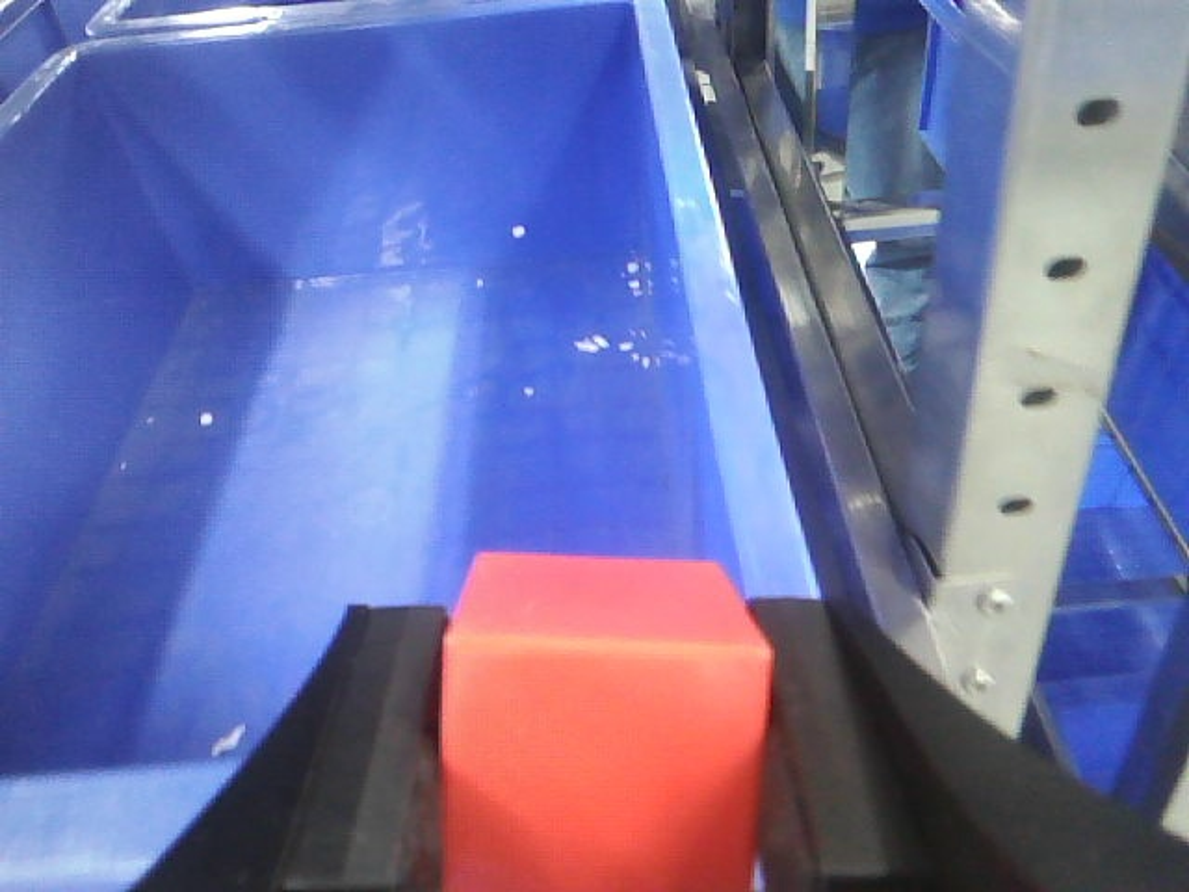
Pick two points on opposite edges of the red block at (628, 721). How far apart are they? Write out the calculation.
Real size ≈ 3.5 cm
Edge pixels: (439, 721), (768, 721)
Size in the image = 768 − 439 = 329 px
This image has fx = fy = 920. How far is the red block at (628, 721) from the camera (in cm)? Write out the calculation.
Depth = focal length × real size ÷ size in the image = 920 × 3.5 ÷ 329 = 9.8 cm
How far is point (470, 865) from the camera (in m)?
0.10
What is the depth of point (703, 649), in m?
0.10
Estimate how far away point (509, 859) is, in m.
0.10
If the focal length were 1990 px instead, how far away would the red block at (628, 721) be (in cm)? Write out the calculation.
Depth = focal length × real size ÷ size in the image = 1990 × 3.5 ÷ 329 = 21.2 cm
